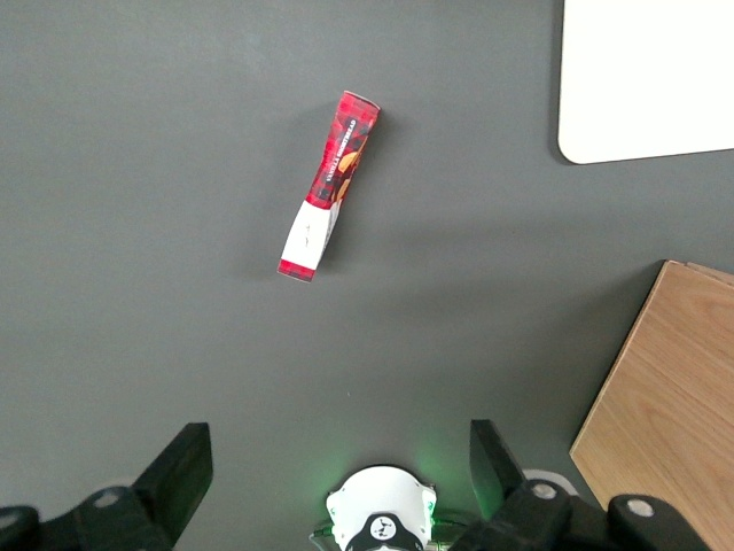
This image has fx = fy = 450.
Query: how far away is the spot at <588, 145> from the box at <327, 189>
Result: 34 centimetres.
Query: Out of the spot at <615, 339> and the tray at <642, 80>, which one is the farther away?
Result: The spot at <615, 339>.
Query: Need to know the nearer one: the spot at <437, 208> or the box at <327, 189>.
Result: The box at <327, 189>.
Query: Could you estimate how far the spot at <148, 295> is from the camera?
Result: 62 centimetres.
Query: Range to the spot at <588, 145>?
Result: 56 centimetres.
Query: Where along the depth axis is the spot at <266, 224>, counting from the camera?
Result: 59 centimetres.
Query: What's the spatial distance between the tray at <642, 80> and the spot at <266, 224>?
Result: 50 centimetres.
